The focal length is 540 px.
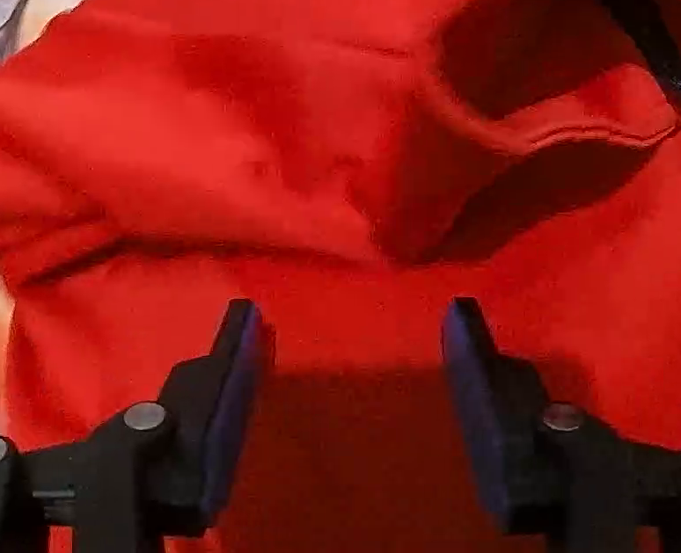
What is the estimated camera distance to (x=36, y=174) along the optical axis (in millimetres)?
174

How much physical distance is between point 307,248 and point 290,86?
0.158ft

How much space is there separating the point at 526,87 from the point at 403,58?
36 millimetres

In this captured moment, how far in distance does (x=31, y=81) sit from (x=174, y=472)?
17.3 cm

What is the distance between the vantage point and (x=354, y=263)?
6.06 inches

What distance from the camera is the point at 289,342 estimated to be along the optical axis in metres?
0.15

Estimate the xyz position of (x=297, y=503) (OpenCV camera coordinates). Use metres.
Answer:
(-0.011, 0.060, 0.132)

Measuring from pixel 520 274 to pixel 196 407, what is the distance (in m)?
0.09

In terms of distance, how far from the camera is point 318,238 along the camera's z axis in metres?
0.15

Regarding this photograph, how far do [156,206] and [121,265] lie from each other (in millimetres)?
33

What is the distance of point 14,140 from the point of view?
0.17m

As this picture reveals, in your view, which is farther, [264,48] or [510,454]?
[264,48]

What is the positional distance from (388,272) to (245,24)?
0.09m

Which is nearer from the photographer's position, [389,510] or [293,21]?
[389,510]

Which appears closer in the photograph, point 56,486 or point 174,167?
point 56,486

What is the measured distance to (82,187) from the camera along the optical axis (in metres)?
0.17

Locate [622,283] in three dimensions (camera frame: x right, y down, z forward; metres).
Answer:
(0.076, 0.004, 0.132)

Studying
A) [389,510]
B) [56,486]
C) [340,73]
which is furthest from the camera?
[340,73]

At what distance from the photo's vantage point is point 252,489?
13.5cm

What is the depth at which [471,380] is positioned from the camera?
9.5 centimetres

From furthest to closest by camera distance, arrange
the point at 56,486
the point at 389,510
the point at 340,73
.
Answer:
1. the point at 340,73
2. the point at 389,510
3. the point at 56,486

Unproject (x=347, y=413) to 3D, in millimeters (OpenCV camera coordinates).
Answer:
(2, 36, 137)

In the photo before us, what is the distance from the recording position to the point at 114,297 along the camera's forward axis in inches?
6.93
